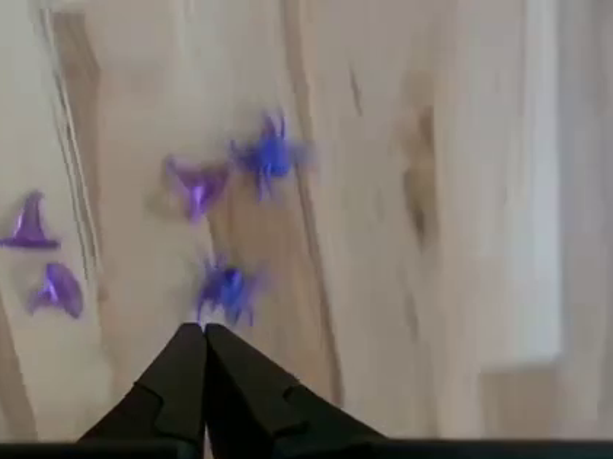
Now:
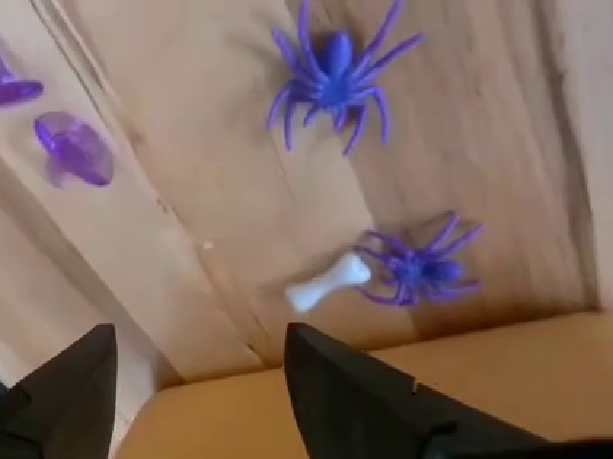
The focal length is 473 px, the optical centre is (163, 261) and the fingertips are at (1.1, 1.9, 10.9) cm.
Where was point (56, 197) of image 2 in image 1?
[25, 320]
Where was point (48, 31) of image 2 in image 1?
[78, 219]
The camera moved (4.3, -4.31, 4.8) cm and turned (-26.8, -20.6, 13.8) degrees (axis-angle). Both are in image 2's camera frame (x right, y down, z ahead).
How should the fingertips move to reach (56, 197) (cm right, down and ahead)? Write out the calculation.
Match in image 1: (25, 320)
Lens distortion: small
Without the rotation = (25, 320) rotated by (26.8, 20.6, -13.8) degrees = (189, 105)
Shift in x = 189 − 56 = 133 px
Pixels from centre = 189 − 163 = 26 px
Depth = (focal length × move right − pixels from centre × move ahead) / shift = (473 × 4.3 − 26 × 4.8) / 133 = (2033.9 − 124.8) / 133 = 1909.1 / 133 = 14.4 cm
Right of the camera = (x − centre x) × depth / focal length = (56 − 163) × 14.4 / 473 = -3.3 cm
Down from the camera = (y − centre y) × depth / focal length = (197 − 261) × 14.4 / 473 = -1.9 cm
From the fingertips = (right, down, depth) − fingertips = (-3.3, -1.9, 14.4) − (1.1, 1.9, 10.9) = (-4.4, -3.8, 3.5) cm
Between the fingers? no
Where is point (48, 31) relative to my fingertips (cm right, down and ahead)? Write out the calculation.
Match in image 1: (78, 219)
Lens distortion: small
Without the rotation = (78, 219) rotated by (26.8, 20.6, -13.8) degrees = (212, -28)
Shift in x = 212 − 48 = 164 px
Pixels from centre = 212 − 163 = 49 px
Depth = (focal length × move right − pixels from centre × move ahead) / shift = (473 × 4.3 − 49 × 4.8) / 164 = (2033.9 − 235.2) / 164 = 1798.7 / 164 = 11.0 cm
Right of the camera = (x − centre x) × depth / focal length = (48 − 163) × 11.0 / 473 = -2.7 cm
Down from the camera = (y − centre y) × depth / focal length = (31 − 261) × 11.0 / 473 = -5.3 cm
From the fingertips = (right, down, depth) − fingertips = (-2.7, -5.3, 11.0) − (1.1, 1.9, 10.9) = (-3.8, -7.2, 0.1) cm
Between the fingers? no
